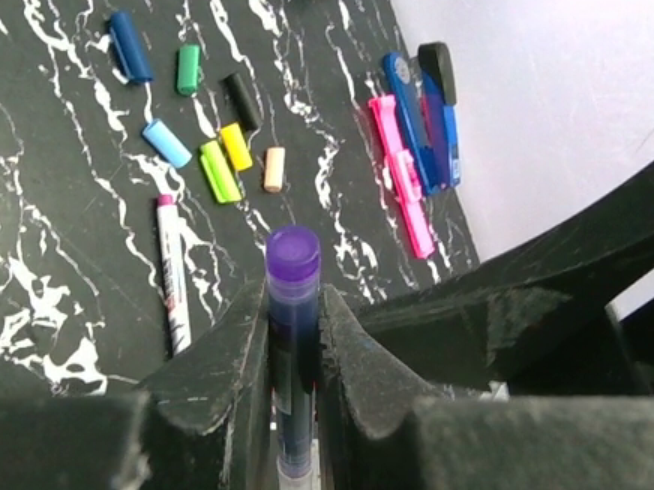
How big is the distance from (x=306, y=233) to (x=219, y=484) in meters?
0.05

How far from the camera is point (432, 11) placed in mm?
661

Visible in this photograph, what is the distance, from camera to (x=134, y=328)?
312 millimetres

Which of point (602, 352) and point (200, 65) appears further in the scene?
point (200, 65)

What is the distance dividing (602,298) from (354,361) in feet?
0.37

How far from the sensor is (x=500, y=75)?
649mm

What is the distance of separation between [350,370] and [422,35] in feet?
2.10

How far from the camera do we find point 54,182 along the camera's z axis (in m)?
0.29

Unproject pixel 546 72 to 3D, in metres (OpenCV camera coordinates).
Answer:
(0.233, -0.183, 0.626)

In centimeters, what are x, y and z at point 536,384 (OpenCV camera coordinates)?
(7.0, 4.7, 20.3)

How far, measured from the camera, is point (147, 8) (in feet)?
1.18

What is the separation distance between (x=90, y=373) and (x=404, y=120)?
0.41 m

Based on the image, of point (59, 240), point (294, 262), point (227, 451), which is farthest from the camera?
point (59, 240)

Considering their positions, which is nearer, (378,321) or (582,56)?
(378,321)

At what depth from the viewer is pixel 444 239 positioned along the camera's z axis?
0.63m

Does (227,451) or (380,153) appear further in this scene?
(380,153)

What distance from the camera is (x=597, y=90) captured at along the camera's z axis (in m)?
0.61

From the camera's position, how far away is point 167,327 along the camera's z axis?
32.9 cm

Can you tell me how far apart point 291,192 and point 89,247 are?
176mm

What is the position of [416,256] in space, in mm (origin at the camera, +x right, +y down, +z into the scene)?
(86, 11, 575)

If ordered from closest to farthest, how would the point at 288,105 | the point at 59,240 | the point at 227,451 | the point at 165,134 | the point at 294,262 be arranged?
1. the point at 227,451
2. the point at 294,262
3. the point at 59,240
4. the point at 165,134
5. the point at 288,105

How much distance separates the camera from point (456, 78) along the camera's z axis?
67.4 cm
